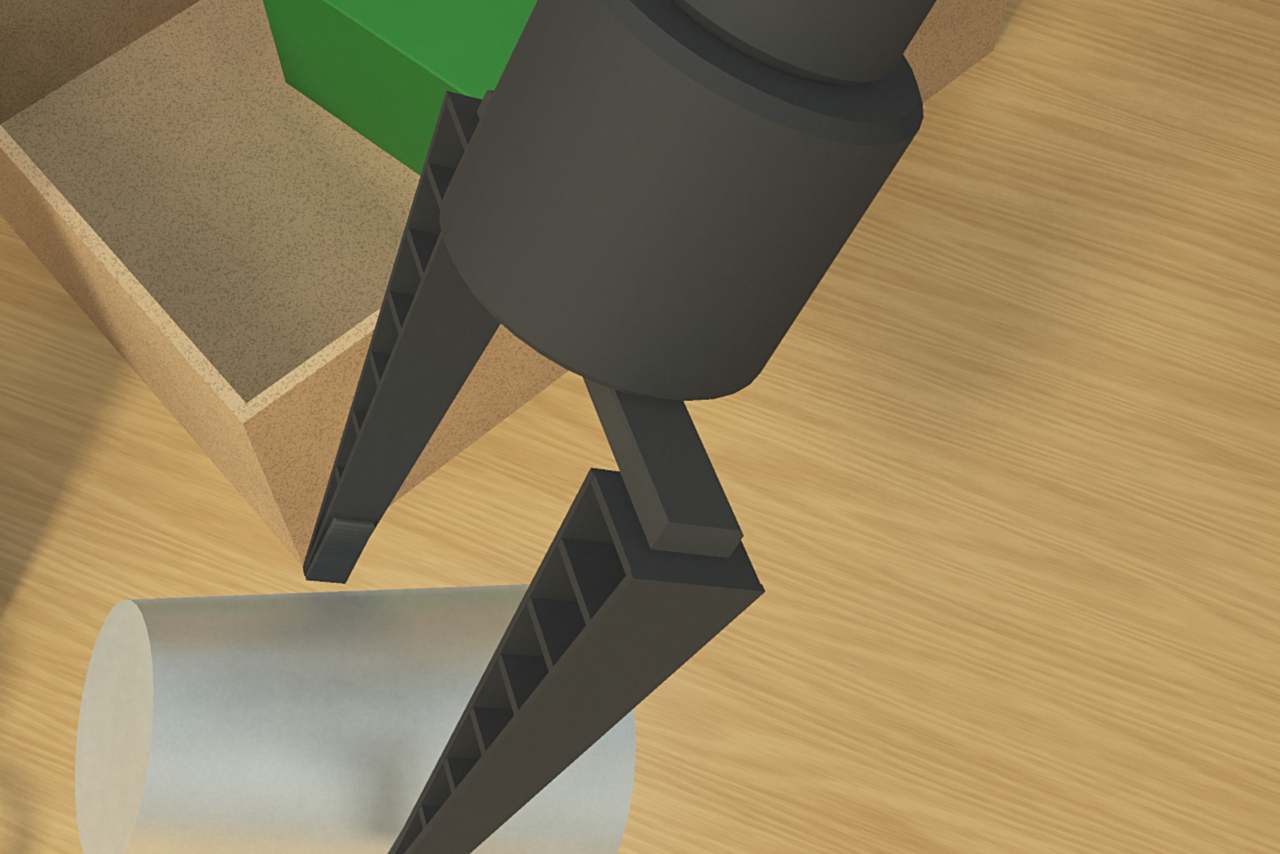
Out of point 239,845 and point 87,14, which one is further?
point 87,14

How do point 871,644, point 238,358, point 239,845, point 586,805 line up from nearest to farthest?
point 239,845
point 586,805
point 871,644
point 238,358

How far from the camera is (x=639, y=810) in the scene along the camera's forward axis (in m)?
0.633

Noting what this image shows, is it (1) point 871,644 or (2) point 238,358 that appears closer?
(1) point 871,644

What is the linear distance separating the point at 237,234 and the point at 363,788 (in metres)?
0.444

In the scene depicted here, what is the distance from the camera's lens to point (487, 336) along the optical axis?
357mm

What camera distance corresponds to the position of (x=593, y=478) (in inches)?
10.72

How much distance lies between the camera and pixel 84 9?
75.7cm

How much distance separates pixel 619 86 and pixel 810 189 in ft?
0.104

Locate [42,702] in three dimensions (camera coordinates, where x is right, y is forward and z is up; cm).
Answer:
(-21.9, 65.2, -10.1)

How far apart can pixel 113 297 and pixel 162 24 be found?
0.216 meters

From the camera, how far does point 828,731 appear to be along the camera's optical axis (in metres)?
0.647

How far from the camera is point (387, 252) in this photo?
29.11 inches

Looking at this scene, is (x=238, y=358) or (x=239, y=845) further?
(x=238, y=358)

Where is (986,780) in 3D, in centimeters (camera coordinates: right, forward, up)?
(12.5, 63.8, -12.7)

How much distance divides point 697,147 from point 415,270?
0.394 ft

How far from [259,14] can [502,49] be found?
17.1 cm

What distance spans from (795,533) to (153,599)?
0.367 metres

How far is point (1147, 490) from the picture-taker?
692 millimetres

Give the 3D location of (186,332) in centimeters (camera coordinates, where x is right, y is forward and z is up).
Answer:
(-18.4, 72.1, 3.8)

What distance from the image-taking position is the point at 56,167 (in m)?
0.759

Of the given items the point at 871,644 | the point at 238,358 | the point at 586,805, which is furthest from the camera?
the point at 238,358

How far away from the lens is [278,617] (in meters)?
0.351
